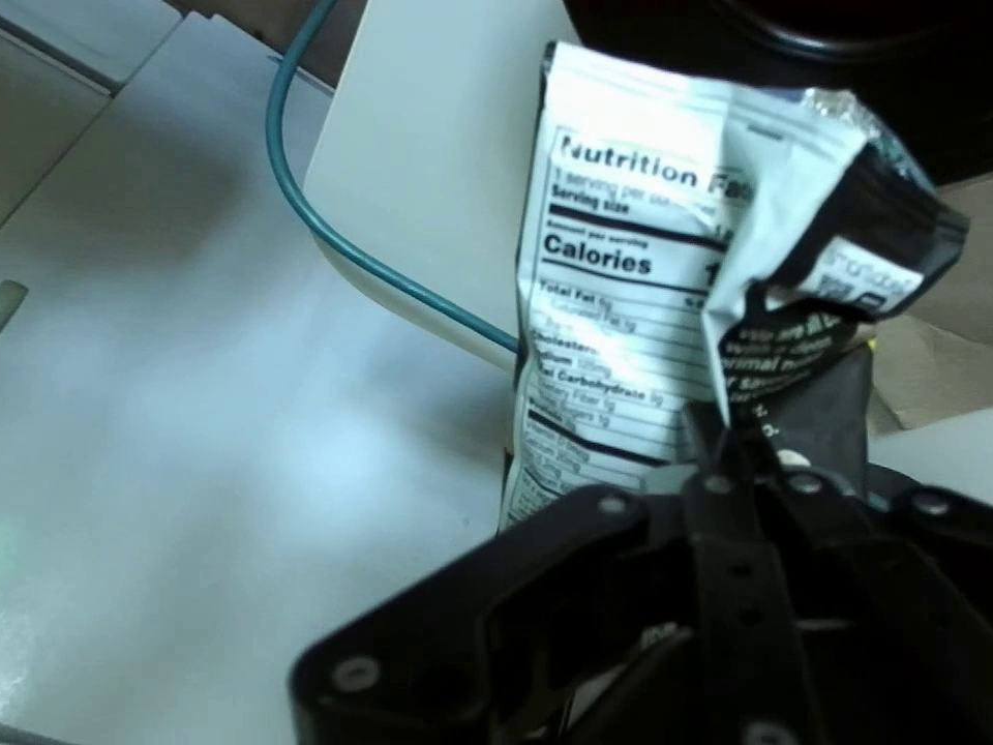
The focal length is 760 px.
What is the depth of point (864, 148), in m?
0.132
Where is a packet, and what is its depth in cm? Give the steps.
Pixel: (734, 234)
Endpoints: (517, 283), (869, 333)
Apparent size = √((869 − 517)² + (333 − 283)²) = 356 px
Real size ≈ 7.4 cm
Depth = focal length × real size ÷ apparent size = 760 × 7.4 ÷ 356 = 15.8 cm
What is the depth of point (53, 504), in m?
0.842
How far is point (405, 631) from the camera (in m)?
0.092
